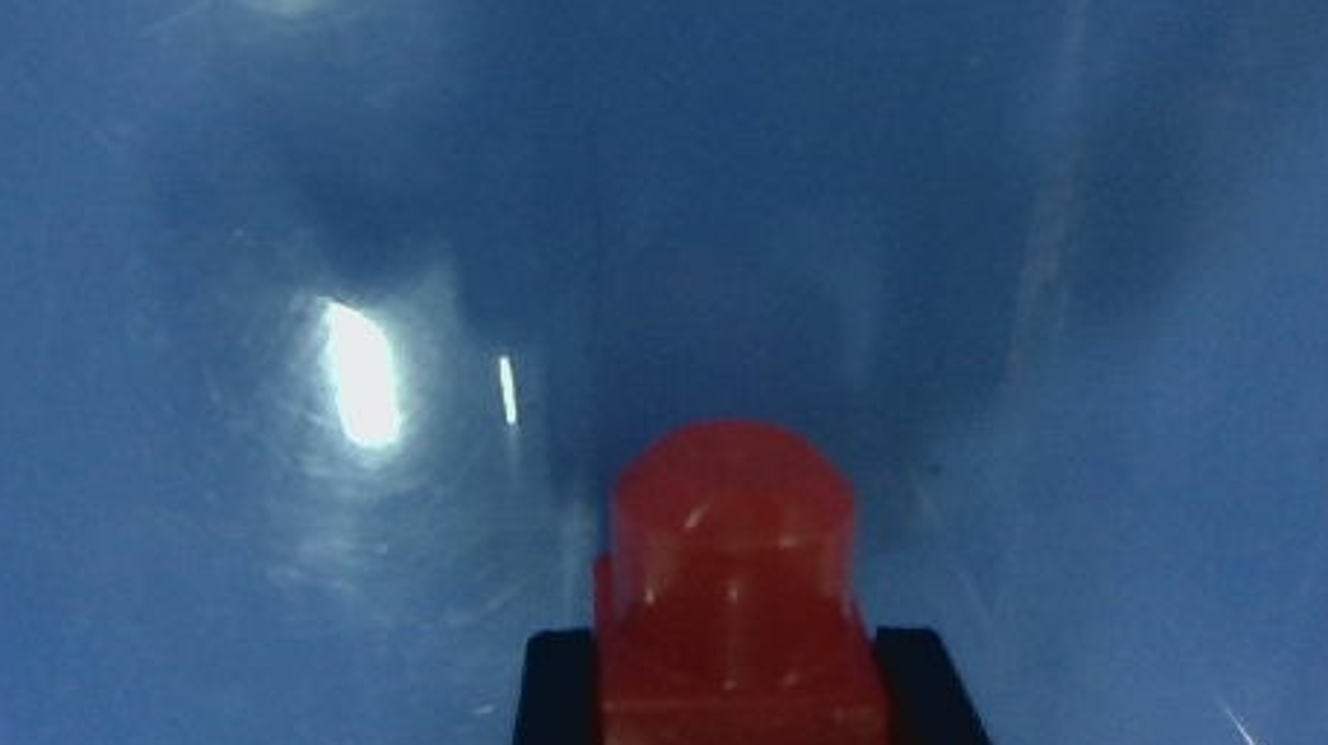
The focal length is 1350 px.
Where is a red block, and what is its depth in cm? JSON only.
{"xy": [741, 682], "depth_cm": 13.8}
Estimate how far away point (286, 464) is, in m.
0.17
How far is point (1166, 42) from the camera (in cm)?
15.3
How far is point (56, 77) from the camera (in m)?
0.14
